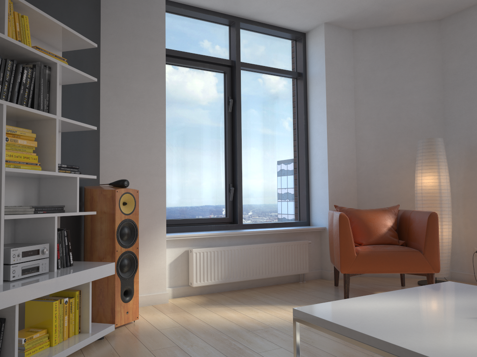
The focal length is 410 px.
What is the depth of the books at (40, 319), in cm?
244.6
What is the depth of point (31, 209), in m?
2.509
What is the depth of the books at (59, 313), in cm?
247.6
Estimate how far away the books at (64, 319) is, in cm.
253.8
